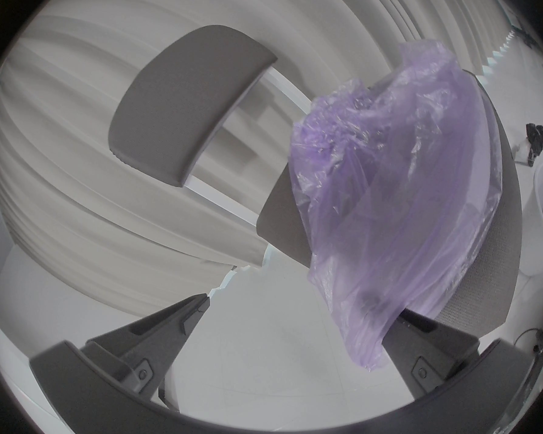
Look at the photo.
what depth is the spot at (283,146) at 49.3 centimeters, roughly.
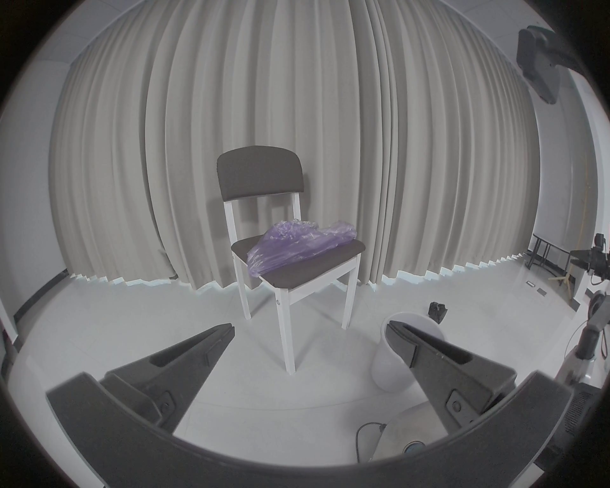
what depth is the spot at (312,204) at 88.5 centimeters, roughly.
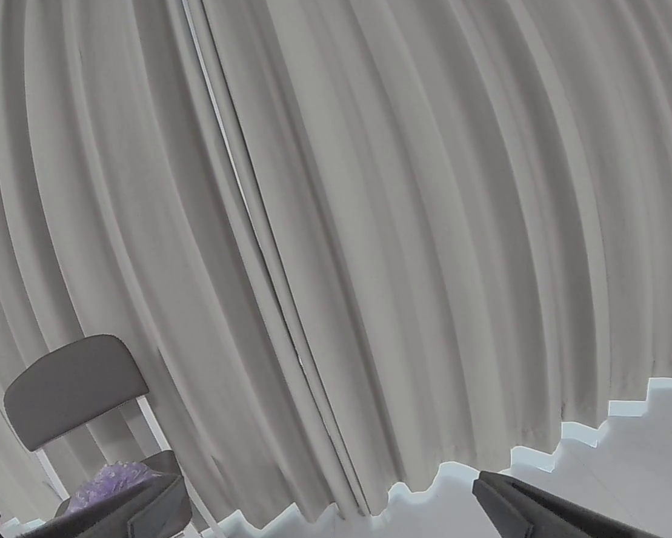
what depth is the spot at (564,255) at 76.2 centimeters, roughly.
